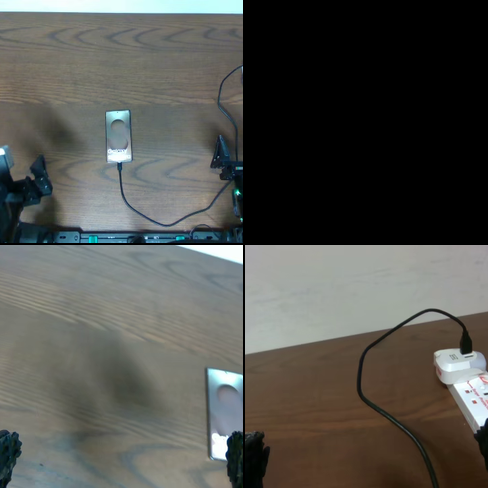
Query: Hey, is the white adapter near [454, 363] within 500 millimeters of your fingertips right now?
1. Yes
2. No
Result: 1.
